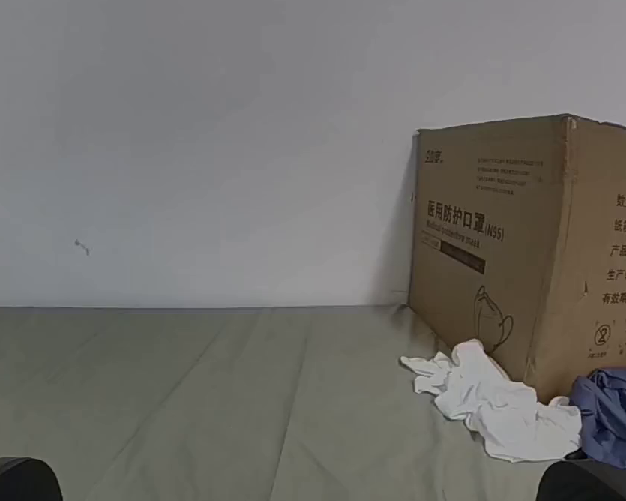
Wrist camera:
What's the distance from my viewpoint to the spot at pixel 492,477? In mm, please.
488 millimetres.
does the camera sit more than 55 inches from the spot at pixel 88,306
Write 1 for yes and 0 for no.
0
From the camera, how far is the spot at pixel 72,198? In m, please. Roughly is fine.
1.04 metres.
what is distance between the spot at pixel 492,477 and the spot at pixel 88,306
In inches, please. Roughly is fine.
43 inches.
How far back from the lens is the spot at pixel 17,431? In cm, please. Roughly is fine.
51 centimetres.
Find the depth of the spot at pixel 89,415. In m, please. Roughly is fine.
0.58 metres.
